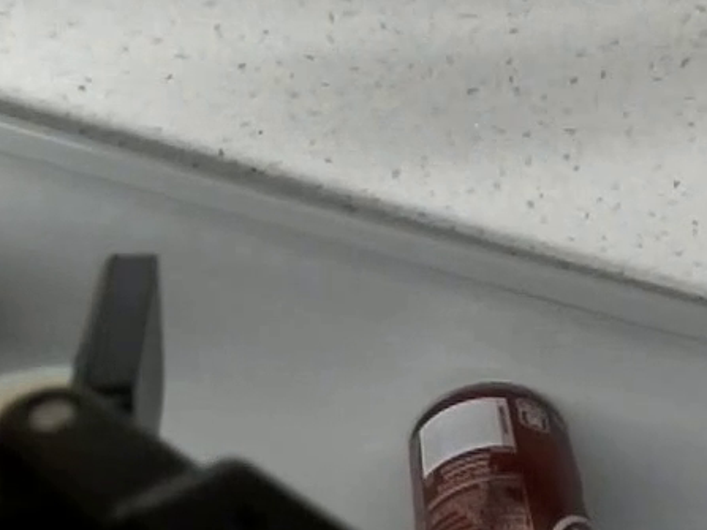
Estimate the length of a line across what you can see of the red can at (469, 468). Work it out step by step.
Physical span ≈ 5.4 cm
Edges: (411, 473), (575, 461)
Apparent span = sqrt((575 - 411)^2 + (473 - 461)^2) = 164 px
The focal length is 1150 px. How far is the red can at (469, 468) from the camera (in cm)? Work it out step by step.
Depth = focal length * physical span / apparent span = 1150 * 5.4 / 164 = 37.9 cm
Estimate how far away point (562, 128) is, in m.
0.360
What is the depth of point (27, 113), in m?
0.368
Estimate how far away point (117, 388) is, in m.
0.123
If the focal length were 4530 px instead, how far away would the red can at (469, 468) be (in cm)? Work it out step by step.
Depth = focal length * physical span / apparent span = 4530 * 5.4 / 164 = 149.2 cm
